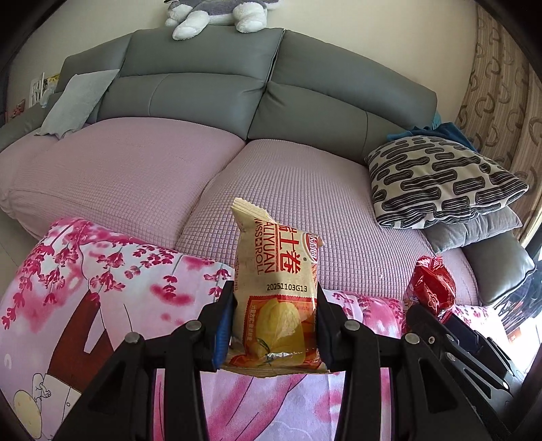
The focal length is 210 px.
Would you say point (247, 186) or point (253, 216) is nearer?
point (253, 216)

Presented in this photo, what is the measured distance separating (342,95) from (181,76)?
64.0cm

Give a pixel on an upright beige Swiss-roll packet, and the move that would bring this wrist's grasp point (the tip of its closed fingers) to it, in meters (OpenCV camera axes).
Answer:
(278, 289), offset (0.004, -0.010, -0.041)

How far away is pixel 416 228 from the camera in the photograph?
1.220 ft

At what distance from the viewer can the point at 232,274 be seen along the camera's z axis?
24.4 centimetres

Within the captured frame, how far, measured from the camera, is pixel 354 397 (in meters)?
0.042

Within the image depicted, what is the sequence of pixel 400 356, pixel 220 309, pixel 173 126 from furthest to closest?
1. pixel 173 126
2. pixel 220 309
3. pixel 400 356

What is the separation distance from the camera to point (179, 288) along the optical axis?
0.210 meters

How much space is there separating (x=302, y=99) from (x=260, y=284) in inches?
29.43

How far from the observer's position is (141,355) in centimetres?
5.6

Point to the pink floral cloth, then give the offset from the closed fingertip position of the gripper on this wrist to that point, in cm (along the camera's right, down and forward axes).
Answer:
(101, 291), offset (-18.5, 2.9, 3.6)

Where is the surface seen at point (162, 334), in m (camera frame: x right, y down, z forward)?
(-0.104, 0.097, 0.164)

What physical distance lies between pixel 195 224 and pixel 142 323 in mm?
189

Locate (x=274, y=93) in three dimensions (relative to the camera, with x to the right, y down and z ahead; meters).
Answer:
(0.016, -0.514, 0.637)

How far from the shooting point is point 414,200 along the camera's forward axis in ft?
1.135

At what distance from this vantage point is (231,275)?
243 mm

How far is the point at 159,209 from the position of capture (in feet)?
1.050

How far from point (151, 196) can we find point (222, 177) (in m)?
0.162

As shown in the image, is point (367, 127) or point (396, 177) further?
point (367, 127)
